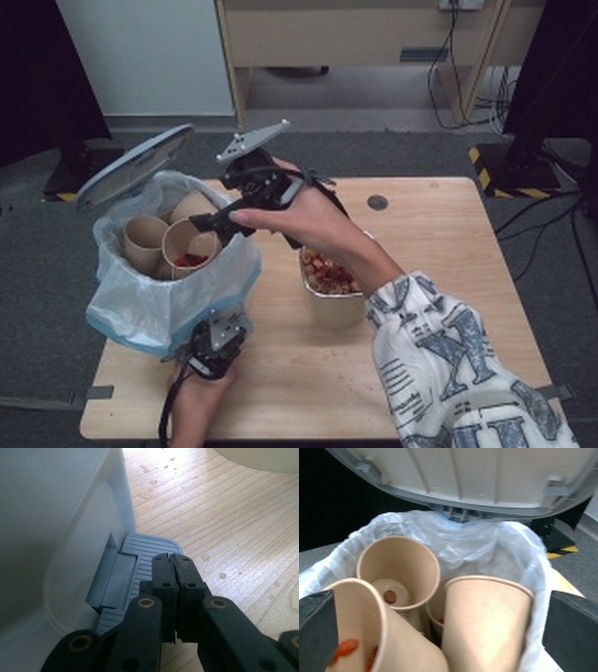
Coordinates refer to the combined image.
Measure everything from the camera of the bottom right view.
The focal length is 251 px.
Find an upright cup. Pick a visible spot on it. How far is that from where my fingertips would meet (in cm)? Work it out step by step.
Where the fingertips would meet: at (437, 600), depth: about 11.2 cm
Upright cup: at (486, 632), depth: about 17.5 cm
Forward = object depth - fingertip depth = 17.5 - 11.2 = 6.3 cm
Right of the fingertips: about 3.9 cm
Down from the fingertips: about 2.6 cm
Straight-line distance = sqrt(forward^2 + right^2 + down^2) = sqrt(6.3^2 + 3.9^2 + 2.6^2) = 7.9 cm
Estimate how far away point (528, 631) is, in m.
0.181
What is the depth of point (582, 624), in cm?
7.6
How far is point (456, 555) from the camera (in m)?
0.254
